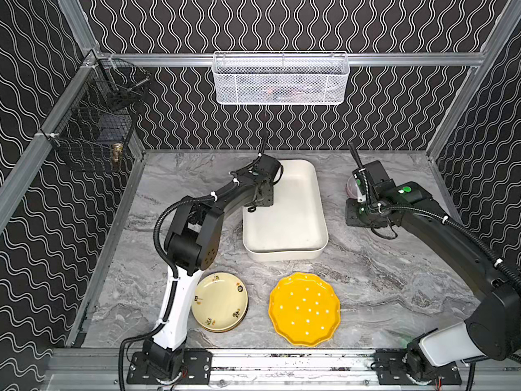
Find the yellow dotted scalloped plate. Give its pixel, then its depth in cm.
(307, 298), 85.9 cm
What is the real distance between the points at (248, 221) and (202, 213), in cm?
40.2
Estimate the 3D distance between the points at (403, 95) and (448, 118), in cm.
20.4
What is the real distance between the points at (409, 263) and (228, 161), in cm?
72.3
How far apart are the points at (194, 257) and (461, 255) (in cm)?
45.6
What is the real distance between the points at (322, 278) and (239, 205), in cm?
36.4
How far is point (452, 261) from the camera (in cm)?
56.0
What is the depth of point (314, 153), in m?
1.27
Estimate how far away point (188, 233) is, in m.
0.61
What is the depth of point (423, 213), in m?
0.54
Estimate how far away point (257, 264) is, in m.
0.93
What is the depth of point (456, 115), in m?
1.09
